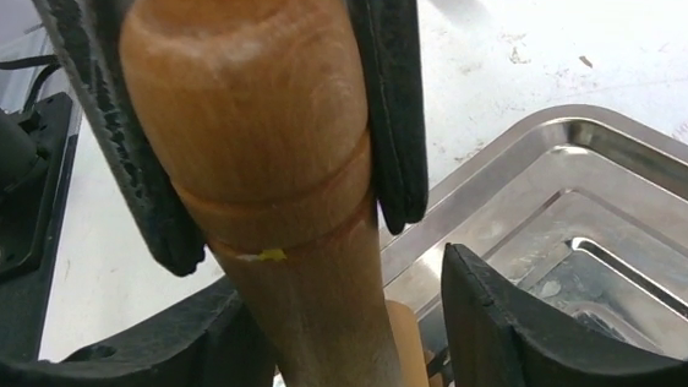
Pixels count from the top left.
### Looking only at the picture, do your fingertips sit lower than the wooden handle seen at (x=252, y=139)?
Yes.

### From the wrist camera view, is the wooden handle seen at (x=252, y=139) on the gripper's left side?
Yes.

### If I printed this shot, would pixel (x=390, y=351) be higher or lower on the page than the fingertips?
Lower.

